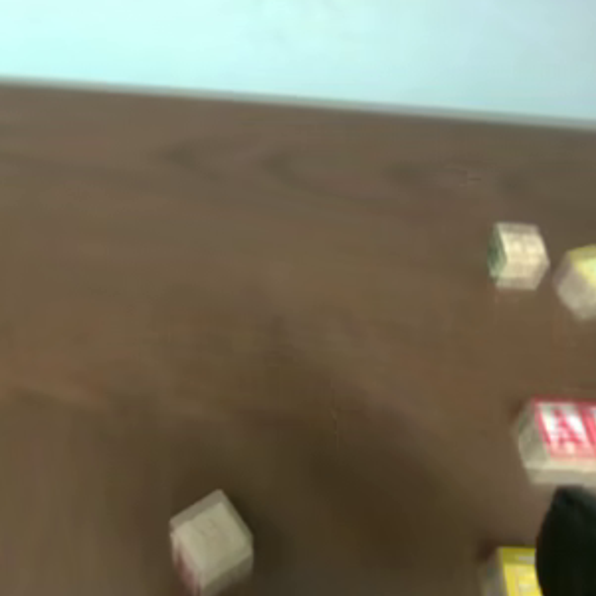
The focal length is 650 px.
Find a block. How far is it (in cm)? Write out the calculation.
Pixel: (214, 555)
Edge pixels: (187, 511), (233, 584)
Span in pixels = sqrt((233 - 187)^2 + (584 - 511)^2) = 86 px
Physical span ≈ 4.3 cm
Distance = focal length * physical span / span in pixels = 650 * 4.3 / 86 = 32.5 cm
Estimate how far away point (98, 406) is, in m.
0.393
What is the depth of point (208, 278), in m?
0.469
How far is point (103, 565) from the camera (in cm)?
32.9
